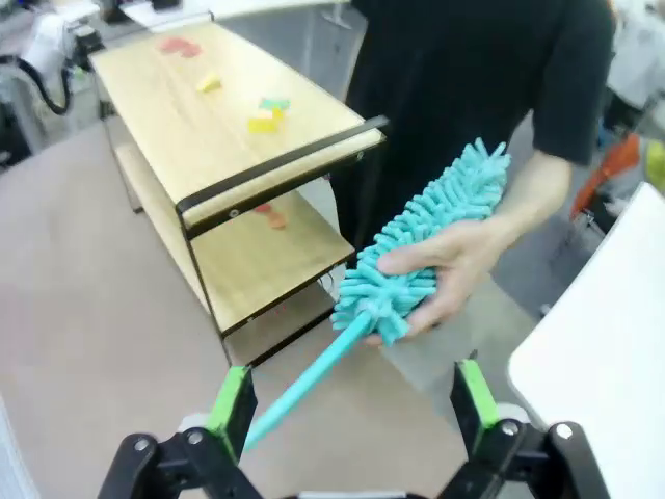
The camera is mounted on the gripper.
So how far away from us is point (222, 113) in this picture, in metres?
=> I'd estimate 0.332 metres.
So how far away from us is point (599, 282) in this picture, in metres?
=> I'd estimate 0.732 metres.
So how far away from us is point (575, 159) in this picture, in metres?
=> I'd estimate 0.448 metres.
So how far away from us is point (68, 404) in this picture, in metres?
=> I'd estimate 0.450 metres.
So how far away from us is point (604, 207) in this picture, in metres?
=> I'd estimate 1.703 metres.
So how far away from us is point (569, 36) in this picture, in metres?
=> I'd estimate 0.377 metres.
